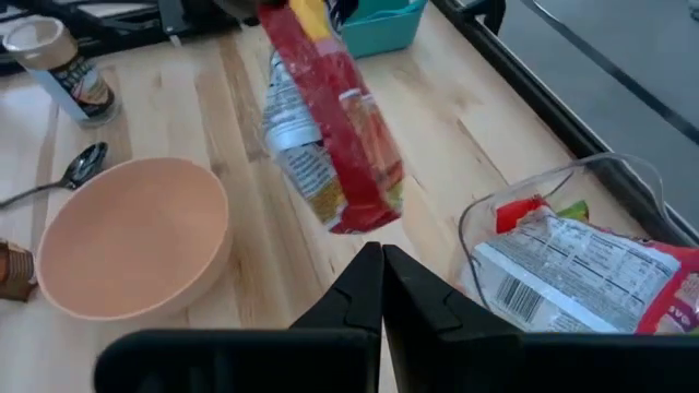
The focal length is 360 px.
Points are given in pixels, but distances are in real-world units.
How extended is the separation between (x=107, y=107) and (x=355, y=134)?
1.490 feet

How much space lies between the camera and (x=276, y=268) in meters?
0.344

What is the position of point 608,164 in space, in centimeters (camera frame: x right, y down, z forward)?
(28.4, -3.7, 38.5)

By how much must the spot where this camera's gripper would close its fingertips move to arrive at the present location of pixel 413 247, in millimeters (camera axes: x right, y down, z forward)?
(53, 31, 244)

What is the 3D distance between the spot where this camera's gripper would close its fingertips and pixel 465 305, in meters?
0.044

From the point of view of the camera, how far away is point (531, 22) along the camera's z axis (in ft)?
6.756

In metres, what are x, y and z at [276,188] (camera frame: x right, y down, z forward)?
(-0.080, -0.011, 0.395)

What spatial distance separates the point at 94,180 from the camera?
1.020ft

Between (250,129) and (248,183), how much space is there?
85mm

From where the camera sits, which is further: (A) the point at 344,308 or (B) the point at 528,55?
(B) the point at 528,55

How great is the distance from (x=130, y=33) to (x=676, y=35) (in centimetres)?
268.3

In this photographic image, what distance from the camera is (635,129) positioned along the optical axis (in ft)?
5.244

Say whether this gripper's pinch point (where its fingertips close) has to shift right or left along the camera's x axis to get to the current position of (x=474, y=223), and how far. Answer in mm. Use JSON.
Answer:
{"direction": "right", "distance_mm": 89}

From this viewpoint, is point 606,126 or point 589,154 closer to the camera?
point 589,154

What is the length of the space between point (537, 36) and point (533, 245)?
218.0 cm

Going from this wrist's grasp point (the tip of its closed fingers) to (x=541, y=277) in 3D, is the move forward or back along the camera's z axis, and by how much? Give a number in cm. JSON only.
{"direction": "forward", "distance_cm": 12.8}

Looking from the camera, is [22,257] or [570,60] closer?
[22,257]

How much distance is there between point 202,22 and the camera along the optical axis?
54.2 centimetres

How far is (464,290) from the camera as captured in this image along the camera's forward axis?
28.9cm

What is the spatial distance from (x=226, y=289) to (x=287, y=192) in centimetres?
11.9

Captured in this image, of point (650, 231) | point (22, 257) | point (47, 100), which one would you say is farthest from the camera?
point (47, 100)

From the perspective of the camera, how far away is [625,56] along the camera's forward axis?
188.2cm

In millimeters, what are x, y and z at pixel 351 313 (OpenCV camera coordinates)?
(0, 21, 63)

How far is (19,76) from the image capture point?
1.670ft

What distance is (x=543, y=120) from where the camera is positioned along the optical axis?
1.451 ft

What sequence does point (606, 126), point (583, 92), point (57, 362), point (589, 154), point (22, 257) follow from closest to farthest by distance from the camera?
point (57, 362)
point (22, 257)
point (589, 154)
point (606, 126)
point (583, 92)

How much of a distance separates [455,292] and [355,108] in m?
0.075
